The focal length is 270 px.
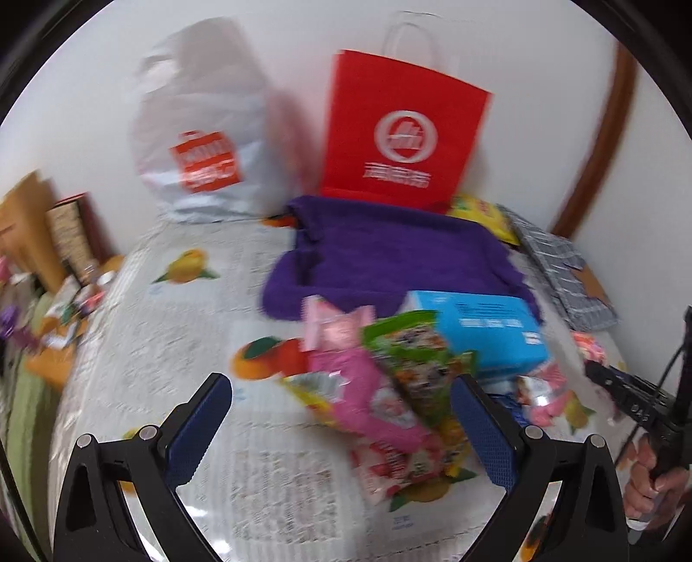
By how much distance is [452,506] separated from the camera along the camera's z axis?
157mm

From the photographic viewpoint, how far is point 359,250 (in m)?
0.365

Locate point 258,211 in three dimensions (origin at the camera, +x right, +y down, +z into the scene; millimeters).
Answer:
(-126, -135, 375)

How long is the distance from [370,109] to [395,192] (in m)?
0.143

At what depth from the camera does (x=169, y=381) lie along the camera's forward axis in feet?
0.656

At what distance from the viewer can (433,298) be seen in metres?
0.238

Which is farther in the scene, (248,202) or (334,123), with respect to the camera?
(248,202)

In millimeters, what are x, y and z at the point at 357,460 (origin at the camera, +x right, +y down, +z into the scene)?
(13, 123, 179)

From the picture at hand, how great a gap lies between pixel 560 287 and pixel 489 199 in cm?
28.0

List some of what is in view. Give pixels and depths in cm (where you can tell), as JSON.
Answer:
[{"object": "bedside shelf", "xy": [47, 244]}, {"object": "pink snack packet", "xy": [368, 398], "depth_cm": 15.9}]

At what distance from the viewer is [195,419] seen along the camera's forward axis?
7.3 centimetres

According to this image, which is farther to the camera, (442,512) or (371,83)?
(371,83)

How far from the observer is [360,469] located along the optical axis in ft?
0.572

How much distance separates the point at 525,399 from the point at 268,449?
0.240m

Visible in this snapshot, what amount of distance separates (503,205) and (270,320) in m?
0.599

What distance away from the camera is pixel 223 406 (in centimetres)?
9.5

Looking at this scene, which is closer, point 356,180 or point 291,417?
point 291,417

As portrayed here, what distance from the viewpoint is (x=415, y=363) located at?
0.161 m
